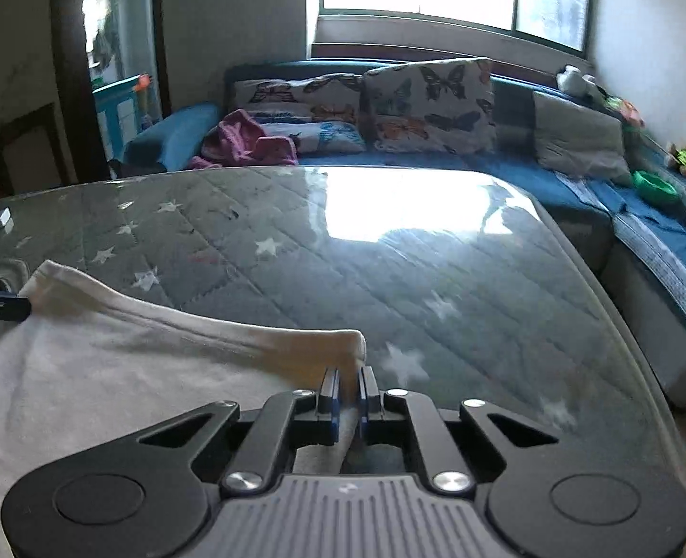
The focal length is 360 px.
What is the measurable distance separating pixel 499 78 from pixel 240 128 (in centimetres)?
129.5

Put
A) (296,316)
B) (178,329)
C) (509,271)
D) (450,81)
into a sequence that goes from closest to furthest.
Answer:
(178,329) < (296,316) < (509,271) < (450,81)

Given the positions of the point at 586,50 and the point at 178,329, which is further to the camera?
the point at 586,50

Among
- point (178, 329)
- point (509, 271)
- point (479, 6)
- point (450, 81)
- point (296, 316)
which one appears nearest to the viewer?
point (178, 329)

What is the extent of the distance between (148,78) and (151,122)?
508 millimetres

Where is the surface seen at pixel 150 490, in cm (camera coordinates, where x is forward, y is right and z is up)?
(4.7, -3.4, -3.7)

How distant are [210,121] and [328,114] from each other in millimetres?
530

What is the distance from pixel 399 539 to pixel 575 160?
1.869m

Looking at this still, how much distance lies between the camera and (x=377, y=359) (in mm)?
185

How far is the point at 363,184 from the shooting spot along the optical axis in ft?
1.176

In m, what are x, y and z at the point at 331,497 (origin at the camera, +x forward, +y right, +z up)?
(0.052, -0.002, -0.037)

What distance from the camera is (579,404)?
0.153 m

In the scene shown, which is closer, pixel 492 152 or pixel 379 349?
pixel 379 349

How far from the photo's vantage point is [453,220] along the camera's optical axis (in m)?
0.303

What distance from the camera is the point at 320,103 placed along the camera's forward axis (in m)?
1.454

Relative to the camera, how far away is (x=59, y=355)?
170mm

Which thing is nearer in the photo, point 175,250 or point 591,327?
point 591,327

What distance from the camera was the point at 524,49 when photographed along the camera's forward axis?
1859mm

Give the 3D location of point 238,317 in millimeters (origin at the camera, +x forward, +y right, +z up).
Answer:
(209, -64, -23)

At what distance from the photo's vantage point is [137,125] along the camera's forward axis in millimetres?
2777

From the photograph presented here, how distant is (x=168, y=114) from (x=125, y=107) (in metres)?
1.435

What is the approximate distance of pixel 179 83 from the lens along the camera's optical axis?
1.563m

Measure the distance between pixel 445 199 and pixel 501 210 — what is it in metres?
0.058
